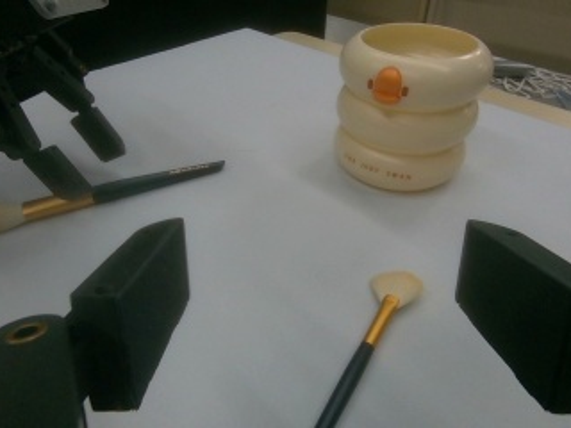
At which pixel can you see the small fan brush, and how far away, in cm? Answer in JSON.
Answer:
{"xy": [373, 336], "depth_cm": 19.5}

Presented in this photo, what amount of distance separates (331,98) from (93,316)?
0.40 meters

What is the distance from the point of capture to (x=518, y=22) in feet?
4.43

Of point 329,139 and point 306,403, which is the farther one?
point 329,139

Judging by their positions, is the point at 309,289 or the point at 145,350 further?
the point at 309,289

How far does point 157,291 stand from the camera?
0.08 m

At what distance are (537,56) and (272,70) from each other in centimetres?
134.1

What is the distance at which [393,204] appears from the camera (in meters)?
0.29

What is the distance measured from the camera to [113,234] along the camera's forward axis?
264 mm

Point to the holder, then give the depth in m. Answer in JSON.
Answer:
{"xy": [414, 107], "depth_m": 0.245}

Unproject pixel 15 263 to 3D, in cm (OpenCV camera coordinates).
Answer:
(-17.1, 3.1, 24.5)

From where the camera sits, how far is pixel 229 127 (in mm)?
377

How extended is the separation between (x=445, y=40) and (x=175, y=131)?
0.805 feet

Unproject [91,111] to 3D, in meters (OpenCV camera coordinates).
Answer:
(-0.143, -0.076, 0.286)

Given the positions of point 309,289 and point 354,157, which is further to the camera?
point 354,157

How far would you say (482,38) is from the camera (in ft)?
4.75

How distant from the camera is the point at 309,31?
4.341ft

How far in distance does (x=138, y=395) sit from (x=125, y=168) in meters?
0.28

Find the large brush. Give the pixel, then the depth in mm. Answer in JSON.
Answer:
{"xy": [97, 195], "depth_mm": 285}

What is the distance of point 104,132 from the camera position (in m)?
0.30
